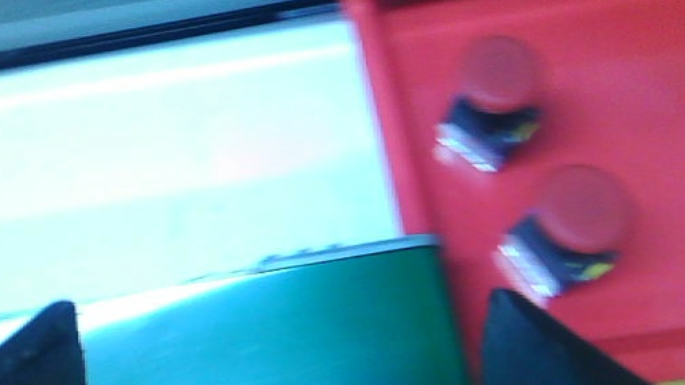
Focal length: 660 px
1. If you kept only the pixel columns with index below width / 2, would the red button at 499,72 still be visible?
no
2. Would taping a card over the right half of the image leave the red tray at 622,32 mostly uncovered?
no
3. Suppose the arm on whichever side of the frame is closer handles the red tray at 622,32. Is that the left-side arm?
no
